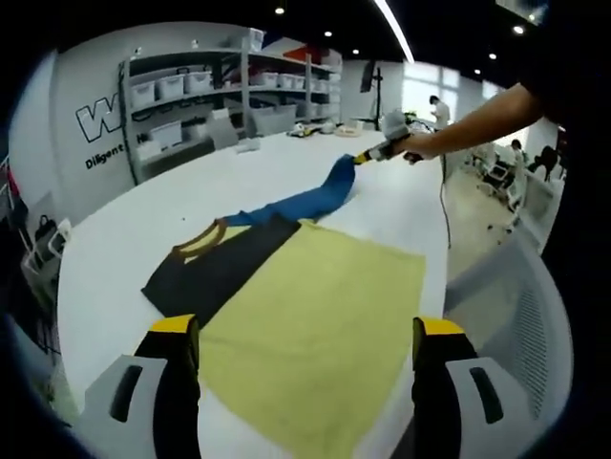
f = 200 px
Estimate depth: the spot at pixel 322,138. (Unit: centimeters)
Looks like 126.1 cm.
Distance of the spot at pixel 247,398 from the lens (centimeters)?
I'd say 16.0 cm.
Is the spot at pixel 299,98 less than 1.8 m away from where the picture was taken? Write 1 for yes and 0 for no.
0
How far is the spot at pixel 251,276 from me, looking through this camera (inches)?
The spot at pixel 251,276 sits about 12.3 in away.
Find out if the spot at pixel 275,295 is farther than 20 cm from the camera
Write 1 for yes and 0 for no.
1
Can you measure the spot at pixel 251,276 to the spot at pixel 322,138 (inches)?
46.5 in
